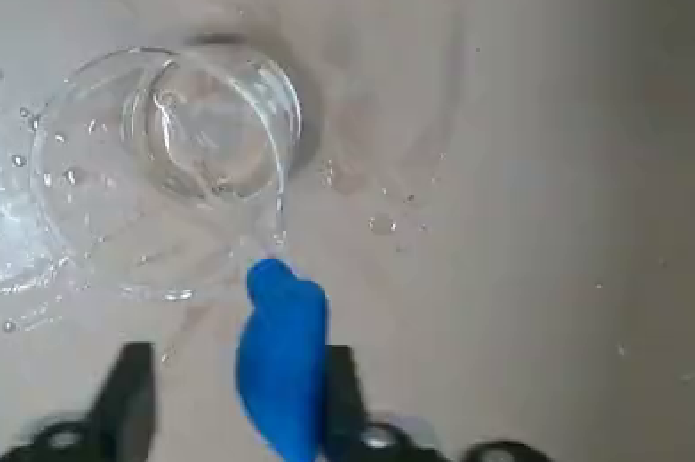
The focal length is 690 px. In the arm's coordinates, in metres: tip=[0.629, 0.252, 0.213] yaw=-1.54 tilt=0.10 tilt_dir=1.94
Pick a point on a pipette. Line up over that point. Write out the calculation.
Pipette: pixel (281, 358)
Spot straight below the gripper: (240, 375)
Error right in the image ~ 0.011 m
Error up in the image ~ 0.012 m
Image right, in the arm's axes = (cos(yaw), sin(yaw)) = (cos(-1.54), sin(-1.54)) = (0.031, -1.000)
Image up, in the arm's axes = (-sin(yaw), cos(yaw)) = (1.000, 0.031)
Move = error right * image right + error up * image up = 0.011 * (0.031, -1.000) + 0.012 * (1.000, 0.031) = (0.012, -0.011) m
Target = tip + move = (0.629, 0.252) + (0.012, -0.011) = (0.641, 0.241) m
Distance to move = sqrt(0.012**2 + (-0.011)**2) = 0.016 m
Lined up to begin with (within 0.02 m)? 0.016 < 0.02, so yes
